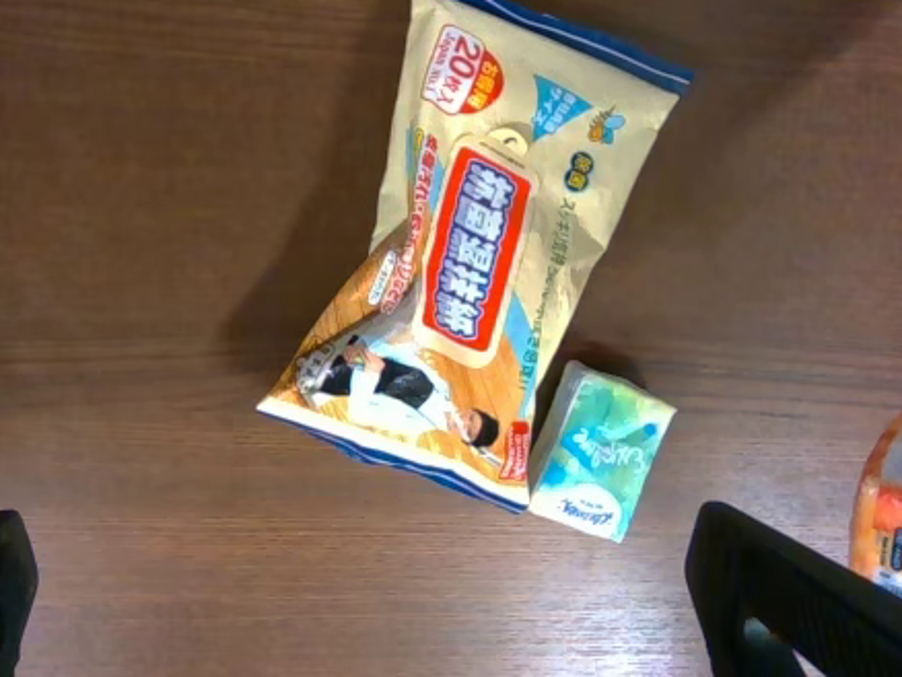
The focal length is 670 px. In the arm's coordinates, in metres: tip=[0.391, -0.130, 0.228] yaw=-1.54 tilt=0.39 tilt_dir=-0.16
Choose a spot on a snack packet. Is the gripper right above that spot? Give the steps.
Snack packet: at (536, 103)
Going straight down, the gripper lands at: (328, 354)
Error right in the picture ≈ 0.093 m
Error up in the picture ≈ 0.111 m
Picture right, in the arm's axes = (cos(yaw), sin(yaw)) = (cos(-1.54), sin(-1.54)) = (0.031, -1.000)
Picture up, in the arm's axes = (-sin(yaw), cos(yaw)) = (1.000, 0.031)
Move = error right × picture right + error up × picture up = 0.093 × (0.031, -1.000) + 0.111 × (1.000, 0.031) = (0.114, -0.090) m
Target = tip + move = (0.391, -0.130) + (0.114, -0.090) = (0.505, -0.220) m
Length of the move = √(0.114² + (-0.090)²) = 0.145 m
Lined up (within 0.02 m)? 0.145 ≥ 0.02, so no
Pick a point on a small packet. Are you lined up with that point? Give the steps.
Small packet: at (604, 429)
Going straight down, the gripper lands at: (328, 354)
Error right in the picture ≈ 0.132 m
Error up in the picture ≈ -0.038 m
Picture right, in the arm's axes = (cos(yaw), sin(yaw)) = (cos(-1.54), sin(-1.54)) = (0.031, -1.000)
Picture up, in the arm's axes = (-sin(yaw), cos(yaw)) = (1.000, 0.031)
Move = error right × picture right + error up × picture up = 0.132 × (0.031, -1.000) + (-0.038) × (1.000, 0.031) = (-0.034, -0.133) m
Target = tip + move = (0.391, -0.130) + (-0.034, -0.133) = (0.357, -0.263) m
Length of the move = √((-0.034)² + (-0.133)²) = 0.137 m
Lined up (within 0.02 m)? 0.137 ≥ 0.02, so no
